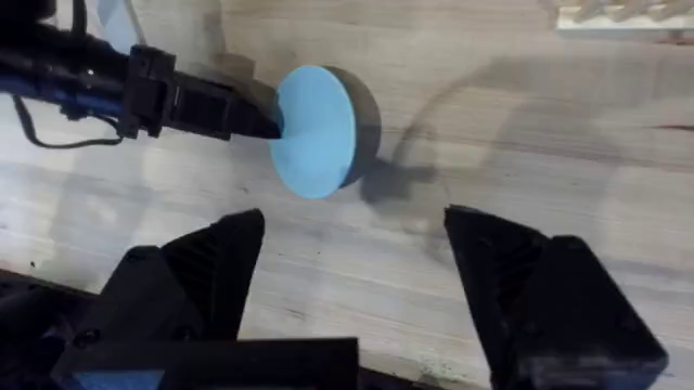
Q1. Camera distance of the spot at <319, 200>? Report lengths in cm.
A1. Roughly 38.5 cm from the viewpoint.

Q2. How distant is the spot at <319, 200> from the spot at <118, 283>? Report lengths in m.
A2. Roughly 0.262 m.

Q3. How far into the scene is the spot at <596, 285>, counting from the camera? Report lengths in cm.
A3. About 11.9 cm from the camera.

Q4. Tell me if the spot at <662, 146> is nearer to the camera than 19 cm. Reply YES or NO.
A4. NO

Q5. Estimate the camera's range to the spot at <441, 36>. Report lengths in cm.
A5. Looks like 32.8 cm.

